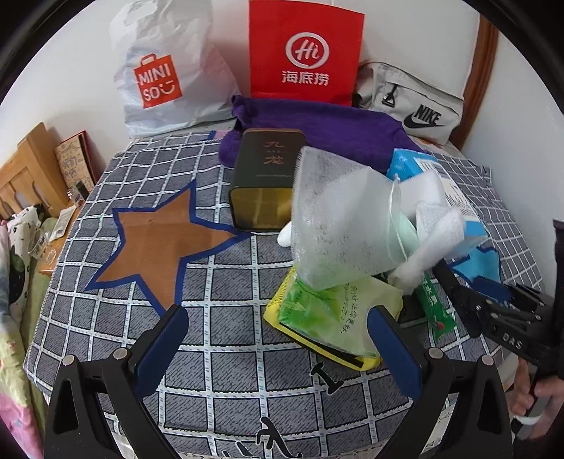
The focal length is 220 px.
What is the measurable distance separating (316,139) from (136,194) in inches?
11.86

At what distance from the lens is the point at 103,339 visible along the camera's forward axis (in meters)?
0.14

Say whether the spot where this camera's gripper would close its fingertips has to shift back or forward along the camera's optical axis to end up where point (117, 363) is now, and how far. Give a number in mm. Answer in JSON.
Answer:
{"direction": "back", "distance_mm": 75}

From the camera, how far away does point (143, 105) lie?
286mm

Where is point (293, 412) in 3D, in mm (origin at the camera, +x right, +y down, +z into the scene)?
(12, 129, 132)

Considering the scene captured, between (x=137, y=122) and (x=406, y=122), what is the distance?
0.61 metres

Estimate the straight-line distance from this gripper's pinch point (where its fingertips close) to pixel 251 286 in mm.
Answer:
66

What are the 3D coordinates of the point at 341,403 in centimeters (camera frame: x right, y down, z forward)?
(5.1, 12.7, 13.6)

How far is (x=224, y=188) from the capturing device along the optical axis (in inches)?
10.17

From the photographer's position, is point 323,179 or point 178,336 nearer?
point 178,336

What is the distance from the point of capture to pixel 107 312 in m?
0.16

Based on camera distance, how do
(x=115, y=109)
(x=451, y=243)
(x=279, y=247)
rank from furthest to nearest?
(x=115, y=109)
(x=279, y=247)
(x=451, y=243)

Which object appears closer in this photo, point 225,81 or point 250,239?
point 250,239

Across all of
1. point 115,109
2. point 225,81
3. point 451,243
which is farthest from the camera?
point 115,109

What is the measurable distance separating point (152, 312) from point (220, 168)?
0.20 m

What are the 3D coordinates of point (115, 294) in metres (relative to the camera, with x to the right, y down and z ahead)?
(-0.170, 0.051, 0.175)

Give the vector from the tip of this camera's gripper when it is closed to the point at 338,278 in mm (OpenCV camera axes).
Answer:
(38, -14, 0)

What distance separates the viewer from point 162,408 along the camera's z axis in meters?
0.12

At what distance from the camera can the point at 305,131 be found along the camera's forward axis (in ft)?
1.18

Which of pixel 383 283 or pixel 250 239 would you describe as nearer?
pixel 383 283

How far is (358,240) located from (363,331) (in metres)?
0.07

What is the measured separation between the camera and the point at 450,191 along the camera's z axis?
0.21 m

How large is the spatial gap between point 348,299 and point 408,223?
0.306 ft

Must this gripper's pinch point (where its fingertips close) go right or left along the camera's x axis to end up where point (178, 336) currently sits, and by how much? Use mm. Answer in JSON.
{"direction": "left", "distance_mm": 49}

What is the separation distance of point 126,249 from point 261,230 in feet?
0.52

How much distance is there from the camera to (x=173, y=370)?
0.14 meters

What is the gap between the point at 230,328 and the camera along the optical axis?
0.552 ft
